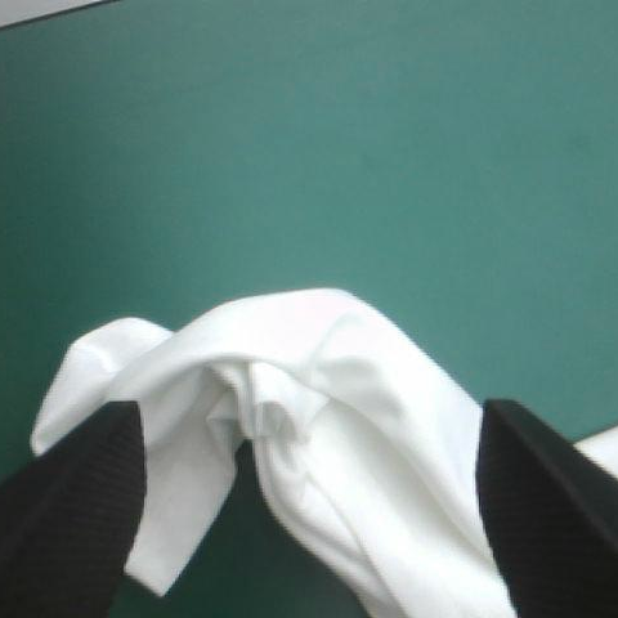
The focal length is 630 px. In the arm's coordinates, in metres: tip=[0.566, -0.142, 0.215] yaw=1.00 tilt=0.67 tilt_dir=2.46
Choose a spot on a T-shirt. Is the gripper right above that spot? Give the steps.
T-shirt: at (328, 349)
Where the gripper would land: (293, 459)
Error right in the picture ≈ 0.013 m
Error up in the picture ≈ 0.037 m
Picture right, in the arm's axes = (cos(yaw), sin(yaw)) = (cos(1.00), sin(1.00)) = (0.540, 0.841)
Picture up, in the arm's axes = (-sin(yaw), cos(yaw)) = (-0.841, 0.540)
Move = error right × picture right + error up × picture up = 0.013 × (0.540, 0.841) + 0.037 × (-0.841, 0.540) = (-0.024, 0.031) m
New position = tip + move = (0.566, -0.142) + (-0.024, 0.031) = (0.542, -0.111) m
Length of the move = √((-0.024)² + 0.031²) = 0.039 m
Lined up (within 0.02 m)? 0.039 ≥ 0.02, so no
